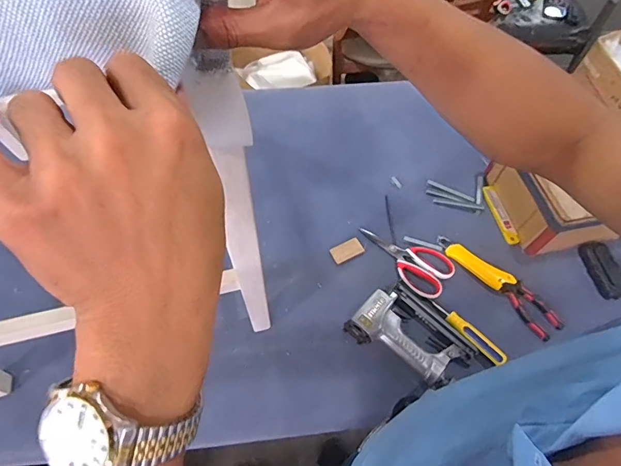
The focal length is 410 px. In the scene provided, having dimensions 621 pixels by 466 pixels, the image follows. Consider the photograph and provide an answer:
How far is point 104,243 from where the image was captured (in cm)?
15.8

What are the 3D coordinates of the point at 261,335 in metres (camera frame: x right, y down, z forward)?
(-0.085, 0.179, 0.725)

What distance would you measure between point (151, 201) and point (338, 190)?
736 millimetres

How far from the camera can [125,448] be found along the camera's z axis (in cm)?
16.1

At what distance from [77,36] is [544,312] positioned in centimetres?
81.0

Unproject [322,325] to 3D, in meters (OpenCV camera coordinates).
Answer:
(0.022, 0.164, 0.735)

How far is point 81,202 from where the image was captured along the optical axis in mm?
151

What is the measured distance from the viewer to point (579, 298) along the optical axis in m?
0.772

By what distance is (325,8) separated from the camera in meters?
0.232

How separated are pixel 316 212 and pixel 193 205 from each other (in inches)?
26.77

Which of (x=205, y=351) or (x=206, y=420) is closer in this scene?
(x=205, y=351)

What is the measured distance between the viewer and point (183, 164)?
0.166 m

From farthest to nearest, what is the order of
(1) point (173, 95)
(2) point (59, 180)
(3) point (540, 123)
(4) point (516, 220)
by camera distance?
(4) point (516, 220)
(3) point (540, 123)
(1) point (173, 95)
(2) point (59, 180)

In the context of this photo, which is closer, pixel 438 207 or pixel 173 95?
pixel 173 95

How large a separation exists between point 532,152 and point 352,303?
0.469m

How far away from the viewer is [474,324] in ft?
2.443

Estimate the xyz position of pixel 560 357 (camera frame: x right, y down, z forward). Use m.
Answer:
(0.199, 0.099, 0.329)

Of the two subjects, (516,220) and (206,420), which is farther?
(516,220)

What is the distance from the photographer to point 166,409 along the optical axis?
0.171 m

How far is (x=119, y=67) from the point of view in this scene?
0.586 feet

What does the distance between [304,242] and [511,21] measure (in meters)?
1.454

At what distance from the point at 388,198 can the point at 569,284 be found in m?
0.380

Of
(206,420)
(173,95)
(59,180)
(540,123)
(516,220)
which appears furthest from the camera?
(516,220)
